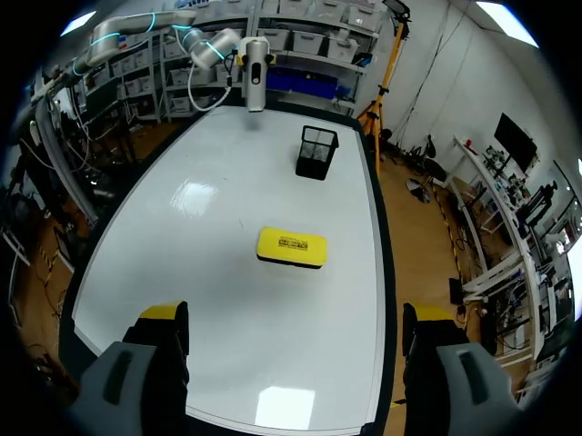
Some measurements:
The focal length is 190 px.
Compared to 9.8 centimeters, is the eraser seen at x=291, y=248 wider? -> Nope.
Determine the length of the eraser seen at x=291, y=248. [centimeters] -> 11.1
Looking at this photo, what's the depth of the whiteboard seen at x=210, y=228, in centimeters? -> 32.2
the depth at the eraser seen at x=291, y=248, in centimeters? -> 29.6
